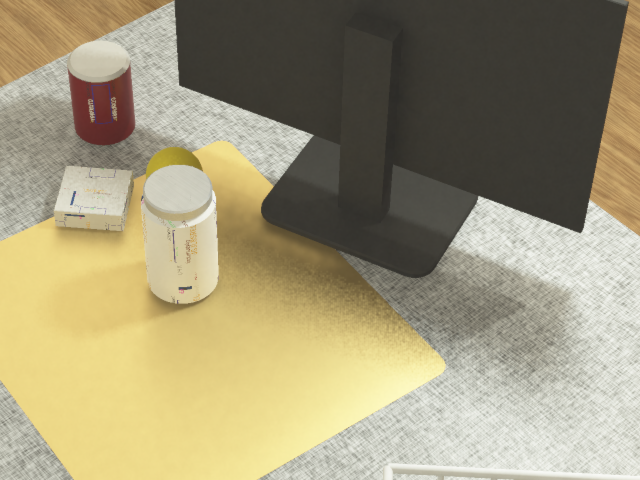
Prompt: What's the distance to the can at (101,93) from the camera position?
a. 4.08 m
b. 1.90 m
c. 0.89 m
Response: b

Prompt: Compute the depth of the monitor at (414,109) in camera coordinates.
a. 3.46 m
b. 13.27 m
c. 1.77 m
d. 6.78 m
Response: c

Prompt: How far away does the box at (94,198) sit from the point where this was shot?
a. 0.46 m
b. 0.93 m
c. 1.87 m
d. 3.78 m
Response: c

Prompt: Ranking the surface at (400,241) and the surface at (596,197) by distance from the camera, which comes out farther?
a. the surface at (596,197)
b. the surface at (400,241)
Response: a

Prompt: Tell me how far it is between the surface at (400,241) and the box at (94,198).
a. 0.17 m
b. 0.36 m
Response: b

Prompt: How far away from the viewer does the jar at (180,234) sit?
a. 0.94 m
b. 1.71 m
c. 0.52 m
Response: b

